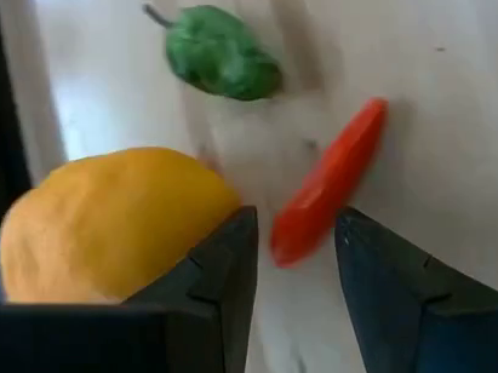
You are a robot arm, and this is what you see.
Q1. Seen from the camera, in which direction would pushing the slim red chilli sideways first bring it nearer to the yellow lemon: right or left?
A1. Left.

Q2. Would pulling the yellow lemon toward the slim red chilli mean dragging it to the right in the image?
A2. Yes.

